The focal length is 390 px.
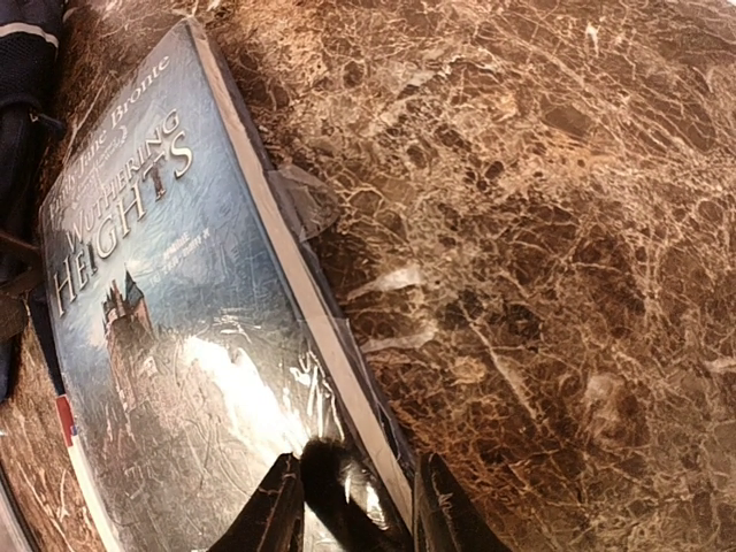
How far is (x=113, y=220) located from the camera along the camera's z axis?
0.455 ft

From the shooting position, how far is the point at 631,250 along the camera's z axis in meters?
0.084

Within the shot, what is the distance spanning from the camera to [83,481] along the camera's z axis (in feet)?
0.543

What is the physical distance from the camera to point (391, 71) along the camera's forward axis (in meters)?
0.116

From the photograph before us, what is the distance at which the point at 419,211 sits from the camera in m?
0.109

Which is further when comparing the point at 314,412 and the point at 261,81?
the point at 261,81

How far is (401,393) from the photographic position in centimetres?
10.8

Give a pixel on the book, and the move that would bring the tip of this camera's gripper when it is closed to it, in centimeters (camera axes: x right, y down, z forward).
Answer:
(173,299), offset (-6.0, -4.4, 2.5)

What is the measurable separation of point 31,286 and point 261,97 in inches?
7.20

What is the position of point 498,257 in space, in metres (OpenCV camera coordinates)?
(0.037, -0.005, 0.099)

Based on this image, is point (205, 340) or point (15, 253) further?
point (15, 253)

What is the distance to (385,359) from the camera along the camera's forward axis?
0.362ft

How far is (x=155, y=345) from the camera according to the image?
12.1 centimetres

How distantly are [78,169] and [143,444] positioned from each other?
136 mm

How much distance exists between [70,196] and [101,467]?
0.132m

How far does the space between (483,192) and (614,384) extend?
0.205 ft

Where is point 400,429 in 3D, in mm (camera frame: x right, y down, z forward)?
(12, 43, 105)

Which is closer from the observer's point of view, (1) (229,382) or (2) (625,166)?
(2) (625,166)
